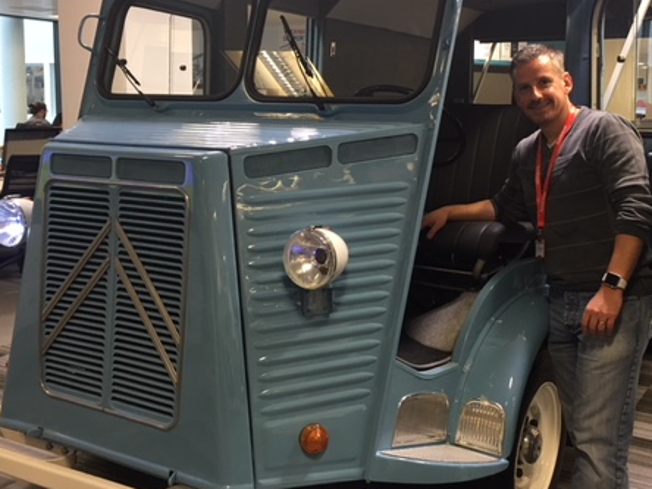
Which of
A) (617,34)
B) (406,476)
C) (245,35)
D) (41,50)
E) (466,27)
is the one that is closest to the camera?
(406,476)

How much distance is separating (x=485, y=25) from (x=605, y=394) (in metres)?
2.16

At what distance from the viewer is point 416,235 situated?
7.77 feet

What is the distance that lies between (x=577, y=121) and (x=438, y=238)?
720 mm

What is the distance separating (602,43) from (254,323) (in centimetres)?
199

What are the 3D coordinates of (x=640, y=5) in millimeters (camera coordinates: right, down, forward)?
(1178, -895, 2935)

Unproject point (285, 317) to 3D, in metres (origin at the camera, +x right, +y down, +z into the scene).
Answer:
(-0.11, 0.20, 2.22)

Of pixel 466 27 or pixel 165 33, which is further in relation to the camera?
pixel 466 27

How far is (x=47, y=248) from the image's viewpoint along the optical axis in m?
2.52

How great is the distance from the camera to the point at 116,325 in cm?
236

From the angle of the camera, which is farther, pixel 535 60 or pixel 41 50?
pixel 41 50

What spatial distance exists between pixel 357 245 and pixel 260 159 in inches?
14.6

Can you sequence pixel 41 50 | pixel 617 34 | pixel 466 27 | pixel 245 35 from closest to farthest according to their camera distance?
1. pixel 245 35
2. pixel 617 34
3. pixel 466 27
4. pixel 41 50

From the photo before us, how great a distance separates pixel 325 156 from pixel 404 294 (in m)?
0.46

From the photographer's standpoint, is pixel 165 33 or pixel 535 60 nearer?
pixel 535 60

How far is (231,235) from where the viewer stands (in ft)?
7.08

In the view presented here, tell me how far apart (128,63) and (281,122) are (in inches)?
35.3

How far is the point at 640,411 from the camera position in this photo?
4051mm

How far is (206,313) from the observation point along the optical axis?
215 cm

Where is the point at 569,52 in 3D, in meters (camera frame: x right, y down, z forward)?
(0.99, -0.78, 3.21)

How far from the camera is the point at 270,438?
2204 mm

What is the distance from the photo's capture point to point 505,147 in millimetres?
3483

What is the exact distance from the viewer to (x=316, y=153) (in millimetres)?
2298
